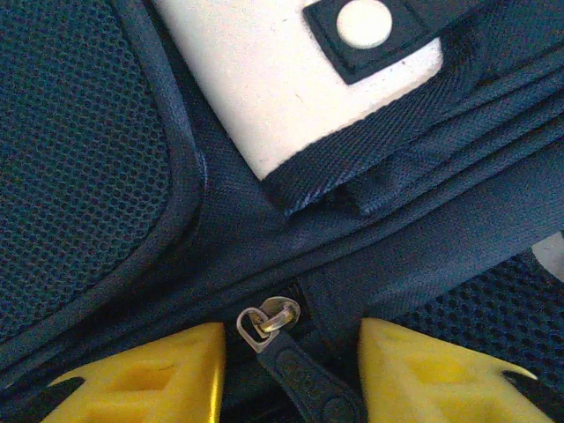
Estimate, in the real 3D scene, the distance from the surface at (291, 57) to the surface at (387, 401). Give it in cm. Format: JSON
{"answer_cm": 8.0}
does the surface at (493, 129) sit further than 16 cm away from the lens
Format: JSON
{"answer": false}
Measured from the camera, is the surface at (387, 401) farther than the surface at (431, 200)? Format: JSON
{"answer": false}
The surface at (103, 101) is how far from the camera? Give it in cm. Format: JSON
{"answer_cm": 8.5}
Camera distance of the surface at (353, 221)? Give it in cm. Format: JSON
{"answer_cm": 8.8}
